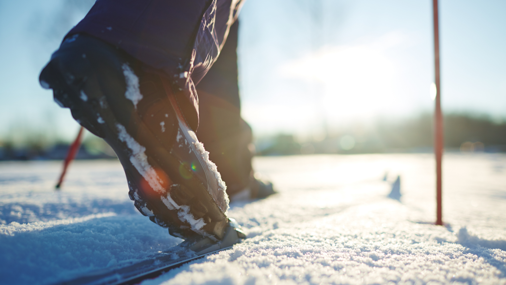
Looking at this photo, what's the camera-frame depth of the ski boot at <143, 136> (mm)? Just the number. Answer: 307
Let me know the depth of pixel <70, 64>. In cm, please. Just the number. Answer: 28.5
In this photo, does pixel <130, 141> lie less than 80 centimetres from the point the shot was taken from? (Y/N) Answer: Y.
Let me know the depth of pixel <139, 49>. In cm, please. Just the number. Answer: 31.1
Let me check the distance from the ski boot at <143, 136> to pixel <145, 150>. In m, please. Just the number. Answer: 0.016
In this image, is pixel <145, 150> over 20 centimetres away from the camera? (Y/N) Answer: Y.
